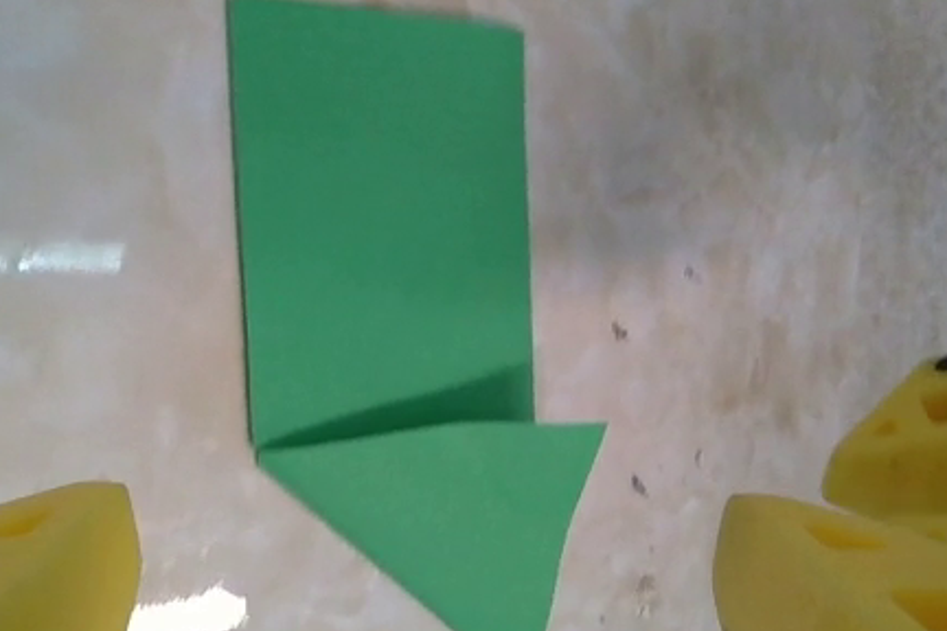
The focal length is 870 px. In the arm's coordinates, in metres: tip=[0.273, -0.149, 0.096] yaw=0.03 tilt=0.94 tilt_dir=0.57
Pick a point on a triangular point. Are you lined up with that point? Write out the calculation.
Triangular point: pixel (470, 524)
Spot straight below the gripper: (48, 400)
Error right in the image ≈ 0.110 m
Error up in the image ≈ -0.052 m
Image right, in the arm's axes = (cos(yaw), sin(yaw)) = (cos(0.03), sin(0.03)) = (1.000, 0.030)
Image up, in the arm's axes = (-sin(yaw), cos(yaw)) = (-0.030, 1.000)
Move = error right × image right + error up × image up = 0.110 × (1.000, 0.030) + (-0.052) × (-0.030, 1.000) = (0.112, -0.049) m
New position = tip + move = (0.273, -0.149) + (0.112, -0.049) = (0.385, -0.198) m
Length of the move = √(0.112² + (-0.049)²) = 0.122 m
Lined up (within 0.02 m)? 0.122 ≥ 0.02, so no
